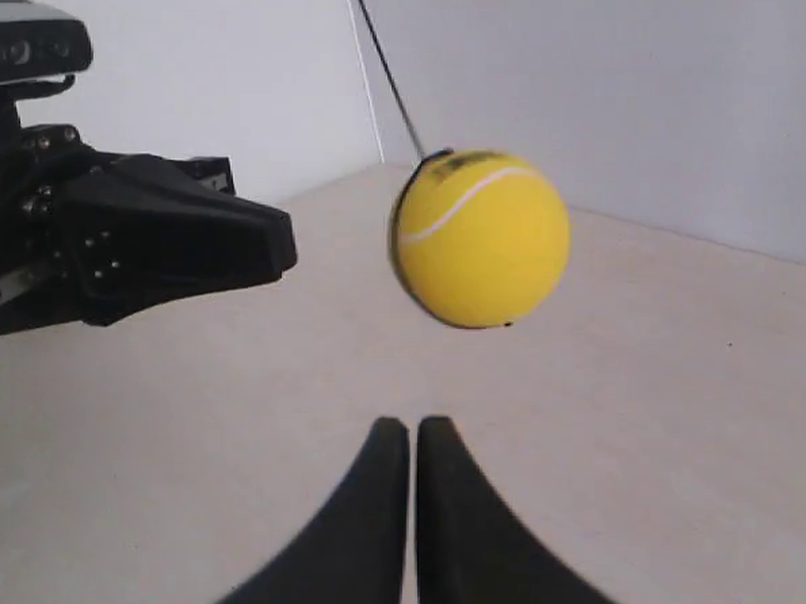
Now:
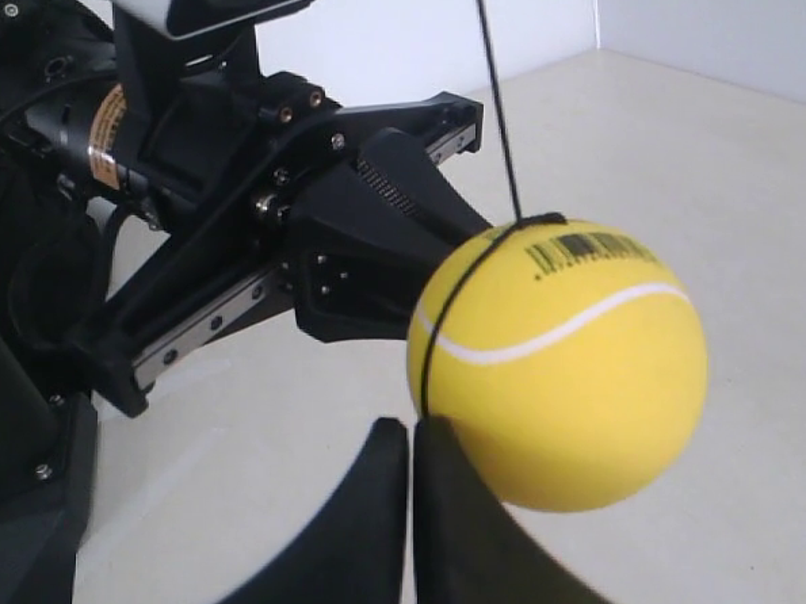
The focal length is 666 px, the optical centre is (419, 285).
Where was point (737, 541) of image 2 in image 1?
hidden
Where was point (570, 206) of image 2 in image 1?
[363, 297]
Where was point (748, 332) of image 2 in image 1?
[504, 386]
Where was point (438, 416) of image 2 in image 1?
on the gripper
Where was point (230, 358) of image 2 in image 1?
[27, 479]
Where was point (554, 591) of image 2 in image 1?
on the gripper
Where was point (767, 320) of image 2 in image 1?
[518, 375]
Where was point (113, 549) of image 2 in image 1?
out of view
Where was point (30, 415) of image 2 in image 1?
out of view
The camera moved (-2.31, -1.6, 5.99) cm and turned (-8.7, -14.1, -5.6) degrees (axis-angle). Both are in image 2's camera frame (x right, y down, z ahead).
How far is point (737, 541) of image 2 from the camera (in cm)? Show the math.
In image 1: hidden, so can't triangulate
Estimated depth ≈ 30.3 cm
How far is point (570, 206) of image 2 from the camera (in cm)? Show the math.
In image 1: (363, 297)
Lens distortion: small
With the camera's turn undone = (363, 297) rotated by (8.7, 14.1, 5.6) degrees = (532, 197)
Shift in x = 532 - 570 = -38 px
Pixels from centre = 532 - 419 = 113 px
Depth = (focal length × move right - pixels from centre × move ahead) / shift = (666 × (-2.31) - 113 × 5.99) / (-38) = (-1538.46 - 676.87) / (-38) = -2215.33 / (-38) = 58.3 cm
